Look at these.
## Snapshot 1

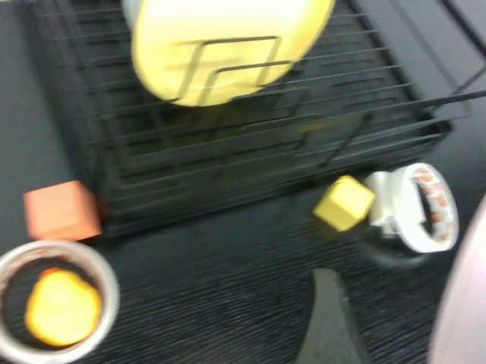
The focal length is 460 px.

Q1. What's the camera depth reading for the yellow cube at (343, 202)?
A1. 46.9 centimeters.

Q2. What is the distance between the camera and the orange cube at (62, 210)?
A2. 35.9 centimeters.

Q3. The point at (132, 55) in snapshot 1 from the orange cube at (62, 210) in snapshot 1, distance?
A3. 20.6 centimeters.

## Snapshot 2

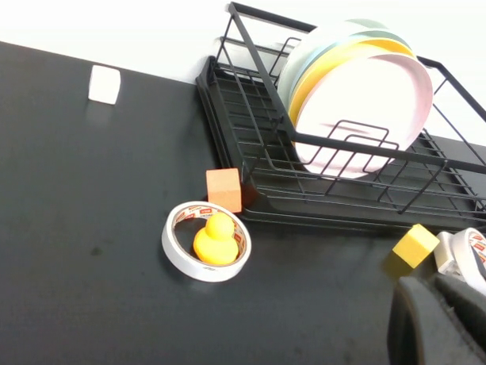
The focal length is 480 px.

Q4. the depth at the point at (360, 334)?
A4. 49.4 centimeters.

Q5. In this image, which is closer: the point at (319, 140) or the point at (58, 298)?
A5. The point at (58, 298).

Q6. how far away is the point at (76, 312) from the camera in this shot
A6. 39.2 centimeters.

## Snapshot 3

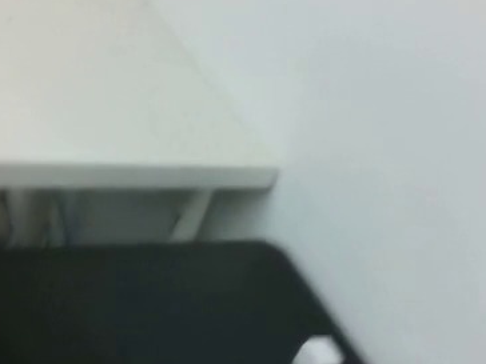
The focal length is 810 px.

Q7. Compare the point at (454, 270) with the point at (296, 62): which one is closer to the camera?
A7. The point at (454, 270).

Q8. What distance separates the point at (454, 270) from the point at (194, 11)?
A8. 59.6 centimeters.

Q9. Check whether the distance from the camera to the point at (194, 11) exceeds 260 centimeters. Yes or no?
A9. No.

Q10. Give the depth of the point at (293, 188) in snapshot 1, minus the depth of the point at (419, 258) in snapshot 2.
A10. -12.8 centimeters.

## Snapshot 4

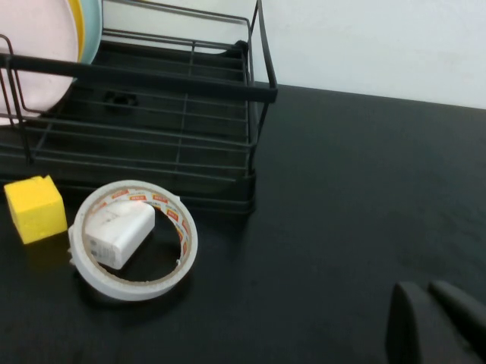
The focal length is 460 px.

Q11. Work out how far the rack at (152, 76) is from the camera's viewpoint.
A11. 36.5 centimeters.

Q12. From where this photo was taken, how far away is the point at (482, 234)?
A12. 50.3 centimeters.

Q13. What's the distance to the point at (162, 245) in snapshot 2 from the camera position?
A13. 48.0 centimeters.

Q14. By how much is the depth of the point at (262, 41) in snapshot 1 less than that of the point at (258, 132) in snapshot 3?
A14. 58.9 centimeters.

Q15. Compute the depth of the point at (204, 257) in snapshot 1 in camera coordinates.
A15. 42.0 centimeters.

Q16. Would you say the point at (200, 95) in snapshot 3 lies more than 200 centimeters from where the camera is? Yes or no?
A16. No.

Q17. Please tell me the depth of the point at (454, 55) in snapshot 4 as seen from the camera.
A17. 69.6 centimeters.

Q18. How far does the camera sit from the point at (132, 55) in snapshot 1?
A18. 48.9 centimeters.

